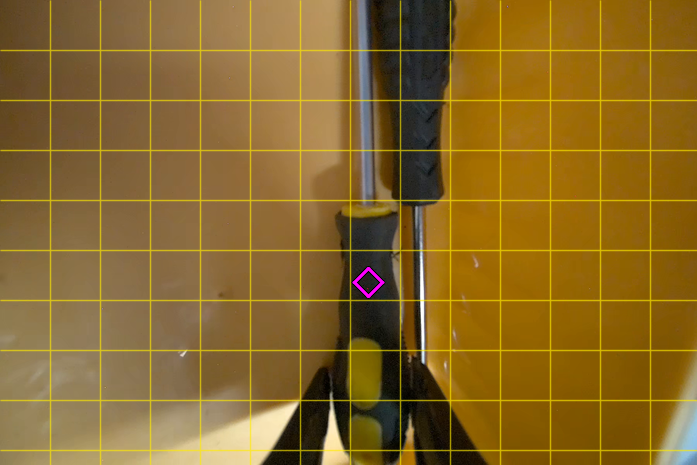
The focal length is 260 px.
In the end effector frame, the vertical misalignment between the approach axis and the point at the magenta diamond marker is 43 mm up.
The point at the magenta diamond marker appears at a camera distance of 71 mm.
